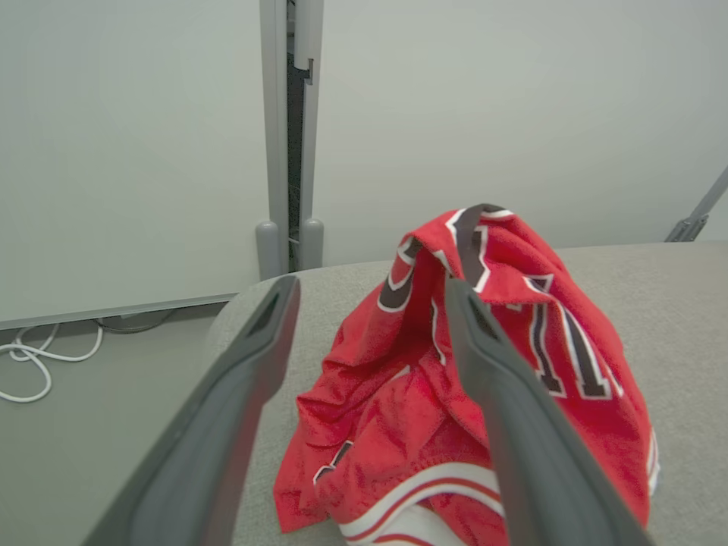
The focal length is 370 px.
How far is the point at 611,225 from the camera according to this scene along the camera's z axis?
2.944ft

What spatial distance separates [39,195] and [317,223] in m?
0.394

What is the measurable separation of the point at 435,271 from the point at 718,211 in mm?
1195

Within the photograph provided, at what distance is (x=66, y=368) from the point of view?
2.147 feet

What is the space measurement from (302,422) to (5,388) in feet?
2.267

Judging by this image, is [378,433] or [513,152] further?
[513,152]

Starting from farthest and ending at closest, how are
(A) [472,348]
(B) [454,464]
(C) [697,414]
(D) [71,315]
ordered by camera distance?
(D) [71,315]
(C) [697,414]
(B) [454,464]
(A) [472,348]

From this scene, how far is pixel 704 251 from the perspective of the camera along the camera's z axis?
513 millimetres

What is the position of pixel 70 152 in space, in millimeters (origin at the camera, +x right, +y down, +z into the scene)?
(-383, -157, 481)

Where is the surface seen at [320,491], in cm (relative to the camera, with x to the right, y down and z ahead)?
(-2.2, 11.0, 18.7)

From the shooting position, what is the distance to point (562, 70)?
1.903 ft

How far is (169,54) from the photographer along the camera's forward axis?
442 millimetres

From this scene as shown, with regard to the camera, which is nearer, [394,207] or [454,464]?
[454,464]

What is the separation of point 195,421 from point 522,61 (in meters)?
0.663

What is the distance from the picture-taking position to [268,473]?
239 millimetres

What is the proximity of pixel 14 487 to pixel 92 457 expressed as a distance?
101 millimetres

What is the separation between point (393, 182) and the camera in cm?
65.1

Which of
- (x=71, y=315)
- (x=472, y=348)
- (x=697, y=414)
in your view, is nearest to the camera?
(x=472, y=348)

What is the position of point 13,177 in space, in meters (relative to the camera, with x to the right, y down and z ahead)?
(-0.459, -0.126, 0.479)

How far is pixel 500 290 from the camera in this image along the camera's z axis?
148mm

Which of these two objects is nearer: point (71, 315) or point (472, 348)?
point (472, 348)

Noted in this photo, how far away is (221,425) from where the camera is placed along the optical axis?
65mm

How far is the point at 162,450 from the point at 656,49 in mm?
858
